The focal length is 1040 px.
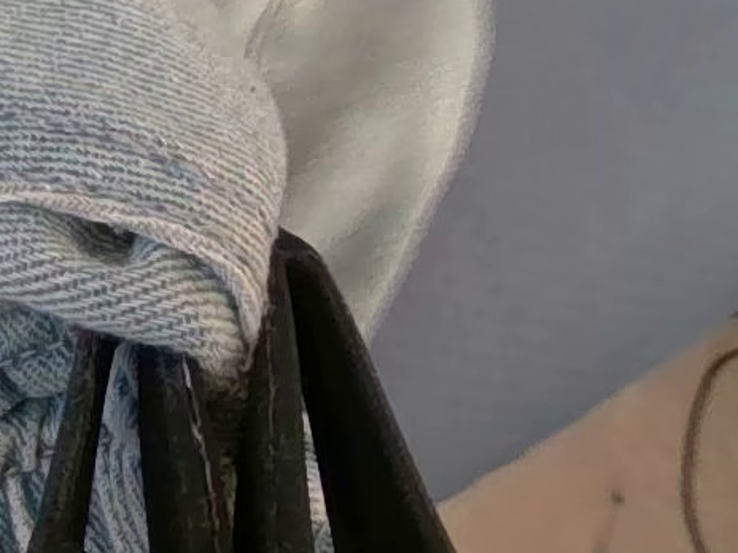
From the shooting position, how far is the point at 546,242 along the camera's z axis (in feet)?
1.010

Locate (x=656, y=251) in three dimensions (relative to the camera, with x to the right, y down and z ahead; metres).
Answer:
(0.077, -0.007, 0.320)

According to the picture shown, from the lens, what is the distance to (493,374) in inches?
11.78

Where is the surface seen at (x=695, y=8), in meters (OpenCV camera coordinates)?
(0.092, -0.078, 0.335)

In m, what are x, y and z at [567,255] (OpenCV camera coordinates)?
(0.052, -0.006, 0.310)

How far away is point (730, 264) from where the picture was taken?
32.5cm

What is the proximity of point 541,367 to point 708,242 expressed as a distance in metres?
0.062

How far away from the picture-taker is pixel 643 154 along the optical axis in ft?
1.060

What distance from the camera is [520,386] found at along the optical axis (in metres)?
0.302

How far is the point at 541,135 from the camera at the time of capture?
0.309 metres

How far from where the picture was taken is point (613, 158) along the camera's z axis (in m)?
0.319

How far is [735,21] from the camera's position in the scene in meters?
0.340

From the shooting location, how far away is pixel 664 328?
317 millimetres

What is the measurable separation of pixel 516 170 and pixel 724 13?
86 mm
